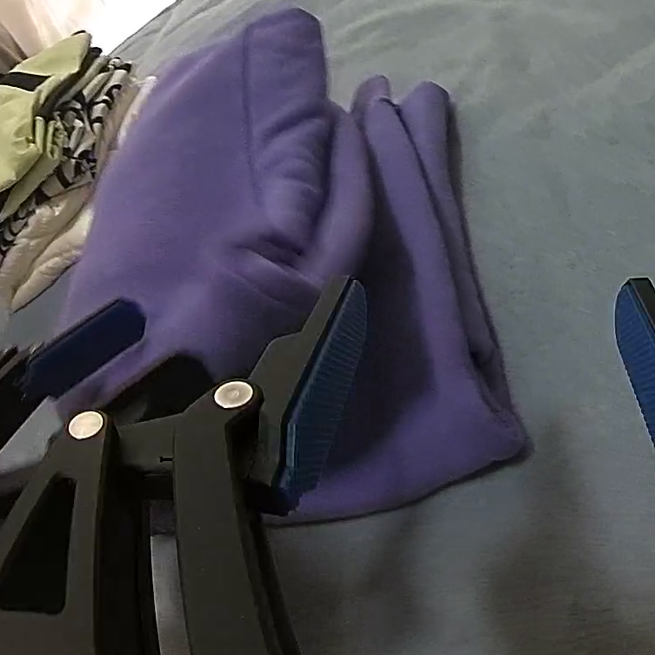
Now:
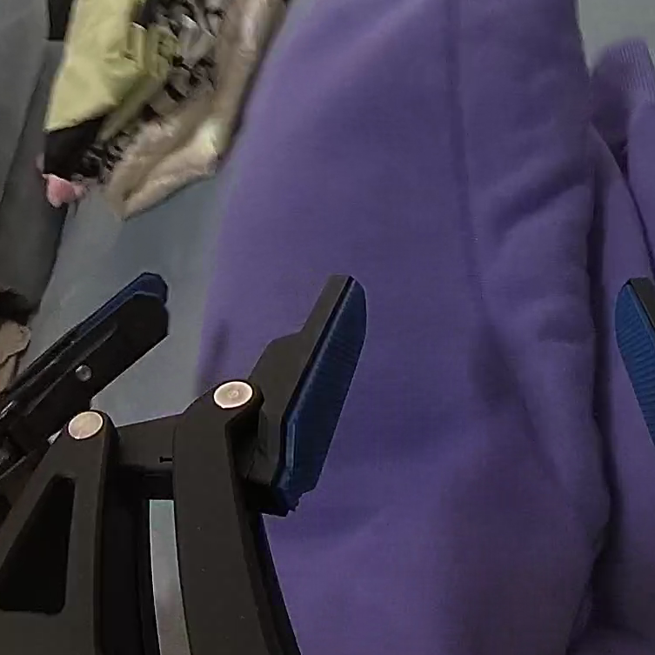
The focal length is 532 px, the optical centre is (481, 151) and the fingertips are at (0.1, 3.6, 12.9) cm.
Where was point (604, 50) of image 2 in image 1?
[359, 86]
